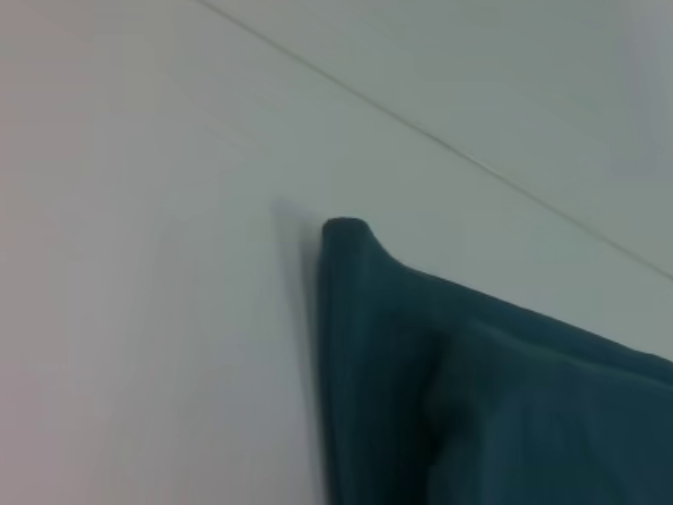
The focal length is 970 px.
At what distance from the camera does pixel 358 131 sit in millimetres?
328

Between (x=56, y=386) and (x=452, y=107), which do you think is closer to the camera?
(x=56, y=386)

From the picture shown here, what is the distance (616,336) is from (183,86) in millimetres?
184

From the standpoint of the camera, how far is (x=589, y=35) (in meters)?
0.520

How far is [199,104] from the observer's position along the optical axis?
284 mm

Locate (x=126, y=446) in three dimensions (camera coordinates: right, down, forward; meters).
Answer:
(-0.044, 0.041, 0.208)

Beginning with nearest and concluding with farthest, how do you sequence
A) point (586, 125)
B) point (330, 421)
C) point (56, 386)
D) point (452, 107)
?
point (56, 386)
point (330, 421)
point (452, 107)
point (586, 125)

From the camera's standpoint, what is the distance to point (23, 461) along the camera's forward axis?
0.192m

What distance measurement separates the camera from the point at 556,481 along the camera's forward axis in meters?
0.249

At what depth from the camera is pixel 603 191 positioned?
0.421 m

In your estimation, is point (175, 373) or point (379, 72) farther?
point (379, 72)

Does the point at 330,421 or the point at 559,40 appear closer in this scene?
the point at 330,421

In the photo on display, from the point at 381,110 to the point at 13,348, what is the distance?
17.7 centimetres

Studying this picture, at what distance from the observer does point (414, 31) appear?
1.294 ft

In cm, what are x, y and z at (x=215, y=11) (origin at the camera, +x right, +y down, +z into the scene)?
(-3.9, -7.8, 31.6)

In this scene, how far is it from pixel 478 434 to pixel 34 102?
0.449 ft

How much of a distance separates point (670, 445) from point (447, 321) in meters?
0.074

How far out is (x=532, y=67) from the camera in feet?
1.470

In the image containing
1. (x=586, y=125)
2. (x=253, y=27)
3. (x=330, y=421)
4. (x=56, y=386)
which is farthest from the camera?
(x=586, y=125)

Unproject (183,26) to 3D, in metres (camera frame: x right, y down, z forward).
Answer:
(-0.047, -0.069, 0.301)

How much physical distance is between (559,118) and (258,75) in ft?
0.581

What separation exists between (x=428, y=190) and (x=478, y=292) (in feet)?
0.138

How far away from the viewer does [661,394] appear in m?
0.291
